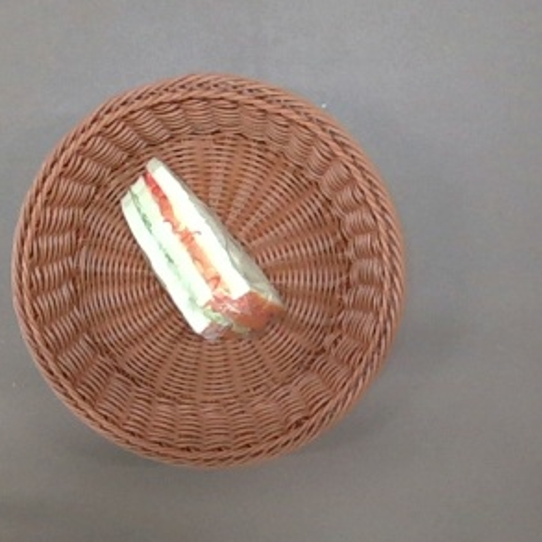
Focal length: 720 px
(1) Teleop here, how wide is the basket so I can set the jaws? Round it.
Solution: roughly 29 centimeters
